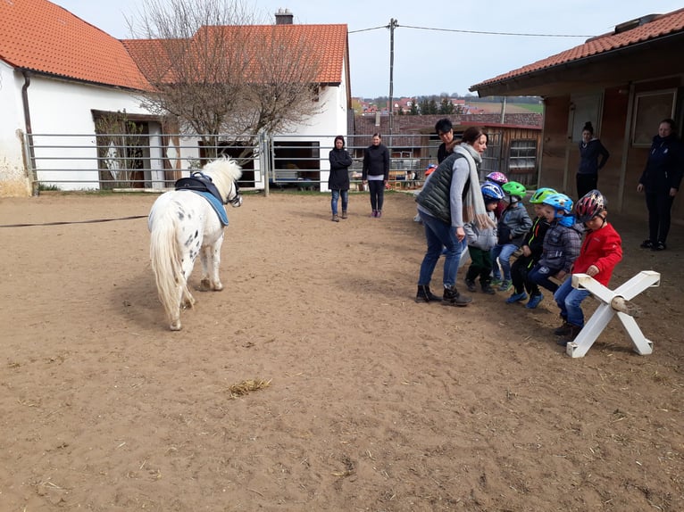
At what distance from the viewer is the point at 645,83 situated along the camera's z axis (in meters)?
9.41

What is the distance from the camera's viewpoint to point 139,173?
65.1 ft

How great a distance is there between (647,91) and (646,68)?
1.57 metres

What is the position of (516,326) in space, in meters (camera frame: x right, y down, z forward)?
(1.53, 0.62, 4.50)

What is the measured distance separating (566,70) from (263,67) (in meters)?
10.4

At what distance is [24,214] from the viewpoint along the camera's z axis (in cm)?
1072

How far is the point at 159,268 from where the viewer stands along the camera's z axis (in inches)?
165

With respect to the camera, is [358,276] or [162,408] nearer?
[162,408]

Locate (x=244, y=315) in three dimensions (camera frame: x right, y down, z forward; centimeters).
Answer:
(-93, 57, 487)

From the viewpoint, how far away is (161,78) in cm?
1603

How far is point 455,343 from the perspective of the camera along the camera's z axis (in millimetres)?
4145

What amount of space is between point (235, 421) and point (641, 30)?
9380 millimetres

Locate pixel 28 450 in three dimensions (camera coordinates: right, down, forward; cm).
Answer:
(-169, 105, 275)

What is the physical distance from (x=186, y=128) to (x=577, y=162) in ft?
40.3

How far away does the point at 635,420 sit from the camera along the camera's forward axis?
2.97m

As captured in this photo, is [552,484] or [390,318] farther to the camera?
[390,318]

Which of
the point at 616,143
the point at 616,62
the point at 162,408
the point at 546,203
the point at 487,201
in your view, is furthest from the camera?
the point at 616,143

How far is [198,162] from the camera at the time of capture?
18.4 m

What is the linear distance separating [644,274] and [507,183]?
1.73 metres

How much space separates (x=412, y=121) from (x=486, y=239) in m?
34.7

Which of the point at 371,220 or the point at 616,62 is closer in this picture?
the point at 616,62

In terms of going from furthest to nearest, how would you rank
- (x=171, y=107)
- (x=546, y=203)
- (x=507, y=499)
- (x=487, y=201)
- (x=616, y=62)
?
(x=171, y=107)
(x=616, y=62)
(x=487, y=201)
(x=546, y=203)
(x=507, y=499)

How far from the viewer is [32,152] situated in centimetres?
1349
